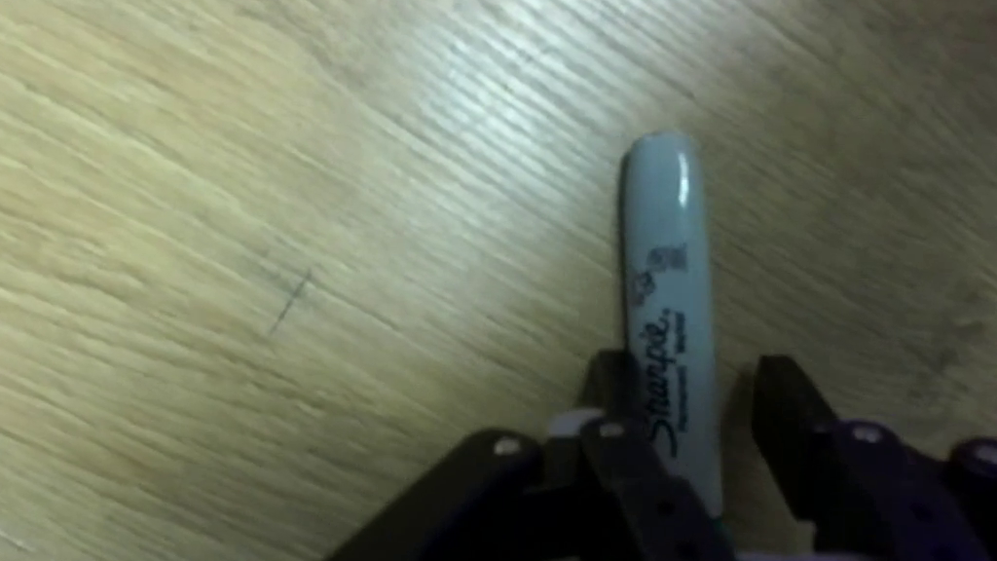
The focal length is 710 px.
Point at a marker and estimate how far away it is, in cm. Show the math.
Location: (667, 235)
Edge pixels: (622, 330), (712, 324)
Apparent span = √((712 - 622)² + (330 - 324)²) = 90 px
True span ≈ 2.0 cm
Distance = focal length × true span / apparent span = 710 × 2.0 / 90 = 15.8 cm
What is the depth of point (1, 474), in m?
0.16
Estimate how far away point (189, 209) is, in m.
0.16
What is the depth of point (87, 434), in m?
0.16
